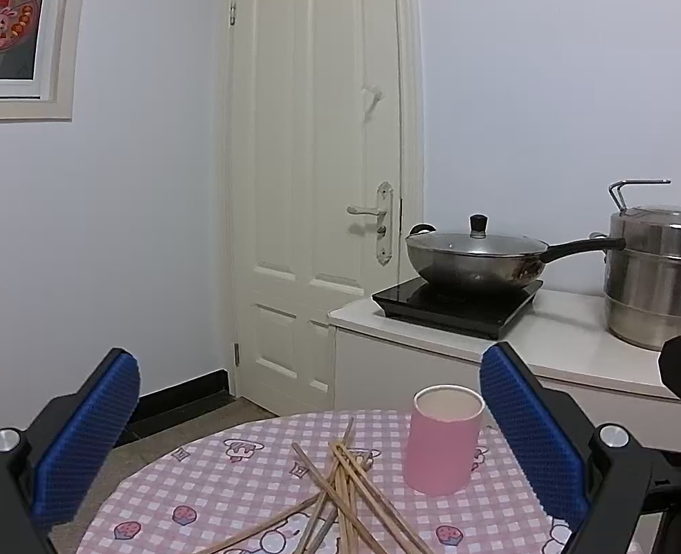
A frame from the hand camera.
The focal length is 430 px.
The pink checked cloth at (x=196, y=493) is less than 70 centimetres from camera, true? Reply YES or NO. YES
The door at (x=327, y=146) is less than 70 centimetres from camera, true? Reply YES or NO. NO
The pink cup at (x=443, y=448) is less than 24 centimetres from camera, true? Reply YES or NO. NO
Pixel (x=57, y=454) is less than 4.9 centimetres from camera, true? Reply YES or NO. NO
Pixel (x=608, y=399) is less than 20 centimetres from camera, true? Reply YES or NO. NO
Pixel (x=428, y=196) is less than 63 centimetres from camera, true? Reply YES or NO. NO
